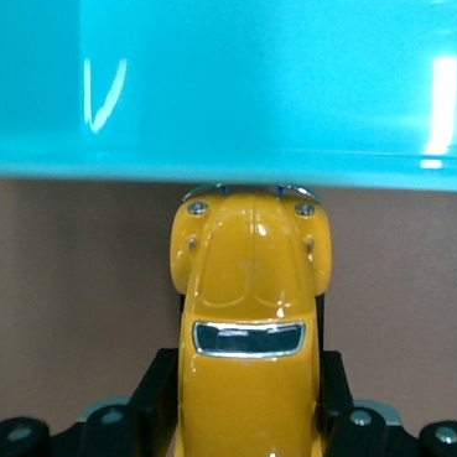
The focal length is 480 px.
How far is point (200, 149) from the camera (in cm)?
23.1
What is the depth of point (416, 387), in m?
0.236
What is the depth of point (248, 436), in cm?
12.6
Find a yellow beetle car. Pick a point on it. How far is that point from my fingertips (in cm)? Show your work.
Where the fingertips would meet: pixel (248, 376), depth ≈ 16.4 cm
Yellow beetle car: pixel (252, 252), depth ≈ 13.1 cm
Ahead = object depth − fingertip depth = 13.1 − 16.4 = -3.3 cm
Right of the fingertips ≈ 0.3 cm
Down from the fingertips ≈ -4.7 cm
Distance = √(ahead² + right² + down²) = √((-3.3)² + 0.3² + (-4.7)²) = 5.8 cm
